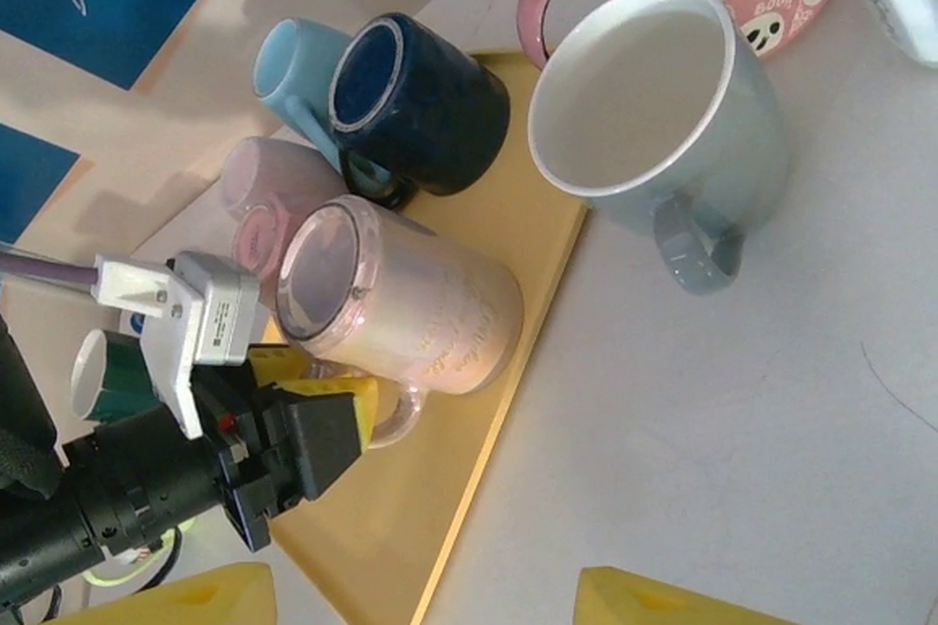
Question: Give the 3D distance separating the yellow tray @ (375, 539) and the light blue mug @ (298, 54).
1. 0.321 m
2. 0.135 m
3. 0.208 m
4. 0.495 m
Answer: 1.

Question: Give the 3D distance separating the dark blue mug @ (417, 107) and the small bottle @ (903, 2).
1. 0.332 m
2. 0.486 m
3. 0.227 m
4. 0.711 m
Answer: 3.

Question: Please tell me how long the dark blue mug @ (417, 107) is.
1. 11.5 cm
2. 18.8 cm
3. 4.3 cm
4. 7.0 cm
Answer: 1.

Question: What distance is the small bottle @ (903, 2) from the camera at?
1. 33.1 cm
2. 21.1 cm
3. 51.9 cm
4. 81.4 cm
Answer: 2.

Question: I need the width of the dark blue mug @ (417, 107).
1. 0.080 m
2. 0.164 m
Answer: 1.

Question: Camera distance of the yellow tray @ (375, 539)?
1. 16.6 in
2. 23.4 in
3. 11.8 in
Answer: 1.

